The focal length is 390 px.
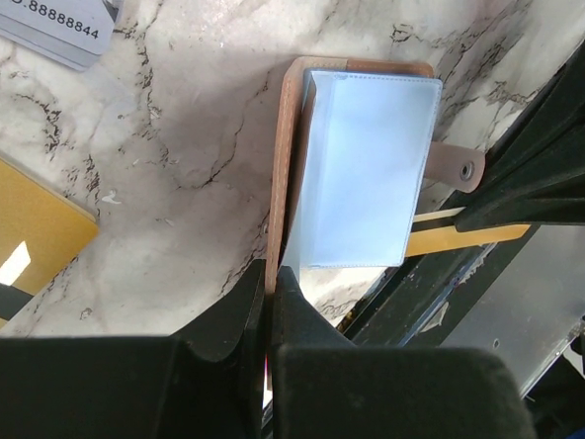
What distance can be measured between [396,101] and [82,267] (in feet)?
0.47

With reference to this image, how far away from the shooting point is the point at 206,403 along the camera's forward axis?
50 mm

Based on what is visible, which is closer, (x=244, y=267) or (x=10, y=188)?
(x=10, y=188)

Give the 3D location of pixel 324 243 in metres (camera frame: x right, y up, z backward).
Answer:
(0.016, -0.012, -0.188)

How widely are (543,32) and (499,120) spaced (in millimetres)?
56

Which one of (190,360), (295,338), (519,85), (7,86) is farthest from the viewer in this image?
(519,85)

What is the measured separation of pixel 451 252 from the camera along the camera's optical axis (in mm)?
306

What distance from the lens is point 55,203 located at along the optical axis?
13.0 centimetres

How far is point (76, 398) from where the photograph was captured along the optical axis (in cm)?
3.0

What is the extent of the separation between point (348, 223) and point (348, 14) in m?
0.09

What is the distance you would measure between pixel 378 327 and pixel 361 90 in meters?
0.20

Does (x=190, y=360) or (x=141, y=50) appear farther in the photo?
(x=141, y=50)

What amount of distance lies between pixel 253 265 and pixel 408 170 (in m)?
0.09

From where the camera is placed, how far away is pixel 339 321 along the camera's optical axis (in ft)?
0.86

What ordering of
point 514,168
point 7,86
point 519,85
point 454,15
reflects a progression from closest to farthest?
point 7,86 < point 514,168 < point 454,15 < point 519,85

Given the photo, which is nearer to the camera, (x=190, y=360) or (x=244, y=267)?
(x=190, y=360)

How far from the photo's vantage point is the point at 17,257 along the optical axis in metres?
0.13

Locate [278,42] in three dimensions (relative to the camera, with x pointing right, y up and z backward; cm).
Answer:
(-0.6, 6.9, -15.2)

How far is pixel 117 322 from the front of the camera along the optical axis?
0.17 m

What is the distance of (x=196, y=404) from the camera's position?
0.05 metres

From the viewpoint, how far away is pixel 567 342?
2.193ft

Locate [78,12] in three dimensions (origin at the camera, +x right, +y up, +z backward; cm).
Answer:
(-6.1, 5.9, -11.0)

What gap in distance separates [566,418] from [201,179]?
3.402ft
